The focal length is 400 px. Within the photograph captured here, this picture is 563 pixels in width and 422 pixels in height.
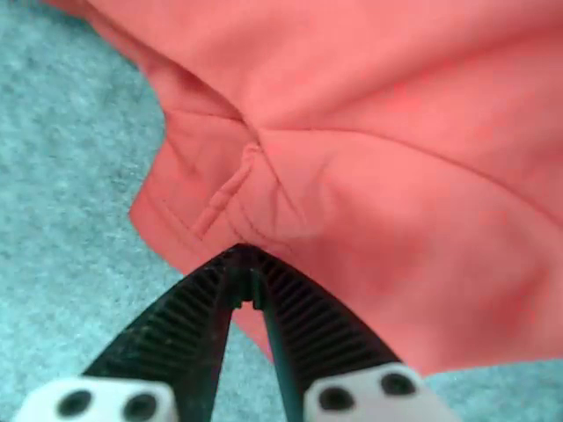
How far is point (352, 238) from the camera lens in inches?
5.14

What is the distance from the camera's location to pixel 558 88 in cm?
10.6

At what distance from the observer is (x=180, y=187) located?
0.13m

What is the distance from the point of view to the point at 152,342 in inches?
3.55

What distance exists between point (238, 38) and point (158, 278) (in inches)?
3.60

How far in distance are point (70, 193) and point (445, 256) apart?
0.13 metres

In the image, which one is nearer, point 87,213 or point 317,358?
point 317,358

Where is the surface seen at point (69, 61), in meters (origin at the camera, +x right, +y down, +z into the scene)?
(-0.058, -0.040, 0.112)

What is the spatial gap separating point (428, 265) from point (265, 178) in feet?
0.20

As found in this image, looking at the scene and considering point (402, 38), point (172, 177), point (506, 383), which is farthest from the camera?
point (506, 383)

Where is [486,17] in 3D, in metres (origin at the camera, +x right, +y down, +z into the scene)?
(0.051, -0.046, 0.097)

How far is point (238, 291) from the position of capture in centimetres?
12.2

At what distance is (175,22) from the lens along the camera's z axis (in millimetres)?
97

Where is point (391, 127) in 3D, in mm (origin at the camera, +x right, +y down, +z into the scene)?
(33, -22, 114)

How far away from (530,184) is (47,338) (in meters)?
0.19

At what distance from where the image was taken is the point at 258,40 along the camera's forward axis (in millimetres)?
102

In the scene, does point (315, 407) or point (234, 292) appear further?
point (234, 292)

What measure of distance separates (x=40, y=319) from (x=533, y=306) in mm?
185

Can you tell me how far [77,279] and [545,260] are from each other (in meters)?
0.16

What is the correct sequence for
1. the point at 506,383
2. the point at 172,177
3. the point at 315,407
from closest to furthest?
the point at 315,407, the point at 172,177, the point at 506,383

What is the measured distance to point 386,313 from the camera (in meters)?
0.14

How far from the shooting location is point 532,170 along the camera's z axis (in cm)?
11.7
